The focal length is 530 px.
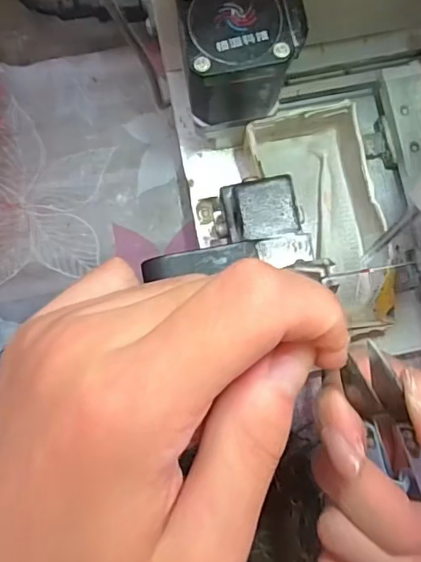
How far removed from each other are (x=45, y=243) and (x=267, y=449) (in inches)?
8.30

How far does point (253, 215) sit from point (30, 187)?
181 mm

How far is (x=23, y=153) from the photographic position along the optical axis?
1.012 feet

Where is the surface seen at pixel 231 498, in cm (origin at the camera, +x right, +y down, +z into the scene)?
(0.5, 4.9, 12.9)

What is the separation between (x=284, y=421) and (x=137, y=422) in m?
0.04

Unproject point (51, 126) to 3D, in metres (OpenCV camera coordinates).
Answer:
(-0.095, -0.093, 0.312)

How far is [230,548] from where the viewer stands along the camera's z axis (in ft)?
0.42

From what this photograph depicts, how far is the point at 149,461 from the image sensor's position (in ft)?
0.38

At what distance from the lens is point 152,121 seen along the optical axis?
310 millimetres

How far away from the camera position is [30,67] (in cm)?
31.1

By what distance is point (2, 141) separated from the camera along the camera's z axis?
0.31 m

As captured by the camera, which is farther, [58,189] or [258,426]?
[58,189]

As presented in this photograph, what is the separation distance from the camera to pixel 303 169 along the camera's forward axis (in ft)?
0.93

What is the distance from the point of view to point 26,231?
305 millimetres

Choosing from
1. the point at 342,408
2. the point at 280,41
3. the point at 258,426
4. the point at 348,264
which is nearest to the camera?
the point at 258,426

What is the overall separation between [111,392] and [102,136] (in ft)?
0.76

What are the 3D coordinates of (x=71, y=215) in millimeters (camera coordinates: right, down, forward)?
(-80, -39, 307)

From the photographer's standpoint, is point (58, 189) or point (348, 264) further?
point (58, 189)

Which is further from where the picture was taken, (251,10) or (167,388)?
(251,10)

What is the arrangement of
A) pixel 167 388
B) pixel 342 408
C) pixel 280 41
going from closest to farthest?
pixel 167 388 → pixel 342 408 → pixel 280 41

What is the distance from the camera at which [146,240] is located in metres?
0.31

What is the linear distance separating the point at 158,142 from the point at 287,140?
7.7cm

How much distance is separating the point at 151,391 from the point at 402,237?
209mm
